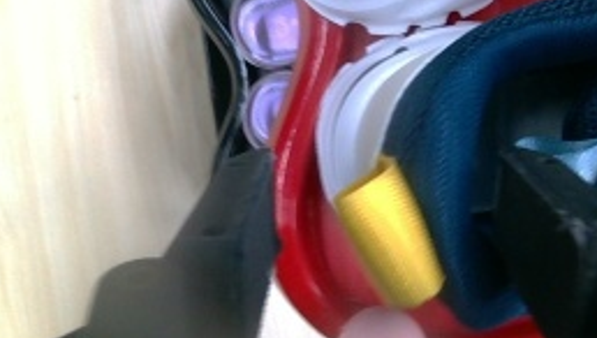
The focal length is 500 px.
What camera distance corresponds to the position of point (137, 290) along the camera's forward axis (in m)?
0.069

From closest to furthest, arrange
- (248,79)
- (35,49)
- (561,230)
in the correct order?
(561,230) < (248,79) < (35,49)

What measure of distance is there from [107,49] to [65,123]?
75 millimetres

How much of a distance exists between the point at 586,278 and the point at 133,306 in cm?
6.2

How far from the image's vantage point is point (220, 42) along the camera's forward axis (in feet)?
1.257

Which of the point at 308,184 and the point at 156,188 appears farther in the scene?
the point at 156,188

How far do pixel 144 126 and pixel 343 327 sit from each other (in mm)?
353

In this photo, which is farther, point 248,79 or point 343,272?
point 248,79

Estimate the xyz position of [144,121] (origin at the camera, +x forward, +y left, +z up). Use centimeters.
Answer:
(47.4, 14.0, 4.4)

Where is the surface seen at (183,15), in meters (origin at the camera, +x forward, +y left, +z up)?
(0.477, 0.106, 0.144)

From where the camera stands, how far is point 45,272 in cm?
46.2

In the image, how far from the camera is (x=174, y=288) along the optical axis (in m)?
0.070

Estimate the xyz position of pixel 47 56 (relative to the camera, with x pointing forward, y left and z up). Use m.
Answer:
(0.454, 0.217, 0.098)

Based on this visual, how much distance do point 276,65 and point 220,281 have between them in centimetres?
30.1

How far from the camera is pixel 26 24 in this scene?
450mm

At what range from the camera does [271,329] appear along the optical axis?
0.508 metres

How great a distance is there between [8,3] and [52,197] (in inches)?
6.71

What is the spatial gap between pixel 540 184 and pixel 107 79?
1.459 feet

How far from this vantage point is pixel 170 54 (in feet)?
1.562

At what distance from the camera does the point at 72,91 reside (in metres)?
0.460

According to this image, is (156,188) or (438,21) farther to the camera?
(156,188)

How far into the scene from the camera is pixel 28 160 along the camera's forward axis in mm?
455

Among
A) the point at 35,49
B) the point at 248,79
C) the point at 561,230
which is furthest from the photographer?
the point at 35,49
